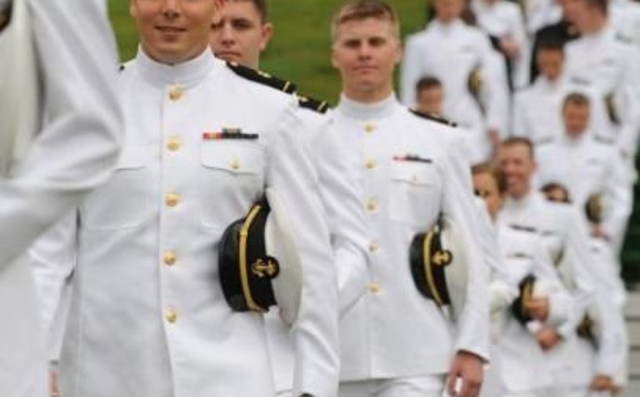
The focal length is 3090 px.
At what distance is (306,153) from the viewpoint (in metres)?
7.55

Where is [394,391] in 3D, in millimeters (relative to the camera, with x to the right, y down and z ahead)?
(254, 655, 10478)

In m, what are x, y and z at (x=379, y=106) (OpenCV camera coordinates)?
(0.21, -0.33, 10.87)

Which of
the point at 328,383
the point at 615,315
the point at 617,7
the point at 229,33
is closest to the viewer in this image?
the point at 328,383

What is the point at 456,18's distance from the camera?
2036 centimetres

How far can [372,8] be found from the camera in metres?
10.5

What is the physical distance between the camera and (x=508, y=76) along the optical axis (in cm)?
2172

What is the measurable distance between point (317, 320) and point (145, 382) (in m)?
0.48

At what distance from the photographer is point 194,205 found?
24.2ft

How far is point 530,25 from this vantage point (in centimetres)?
2284

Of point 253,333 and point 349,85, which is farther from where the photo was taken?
point 349,85

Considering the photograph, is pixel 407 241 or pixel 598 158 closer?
pixel 407 241

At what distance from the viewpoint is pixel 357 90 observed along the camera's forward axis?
10.9 meters

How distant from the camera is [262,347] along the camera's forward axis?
7388 mm

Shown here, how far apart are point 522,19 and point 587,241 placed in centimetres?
644

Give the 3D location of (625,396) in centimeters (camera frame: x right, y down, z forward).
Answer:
(195, 127, 1978)

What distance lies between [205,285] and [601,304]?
959 cm

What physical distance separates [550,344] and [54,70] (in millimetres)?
10044

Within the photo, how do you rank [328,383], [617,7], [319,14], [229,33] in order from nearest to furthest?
[328,383] < [229,33] < [617,7] < [319,14]

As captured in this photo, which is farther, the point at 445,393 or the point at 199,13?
the point at 445,393

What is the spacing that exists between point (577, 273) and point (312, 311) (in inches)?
332

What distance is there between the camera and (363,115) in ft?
35.7

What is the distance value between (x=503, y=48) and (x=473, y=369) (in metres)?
11.8
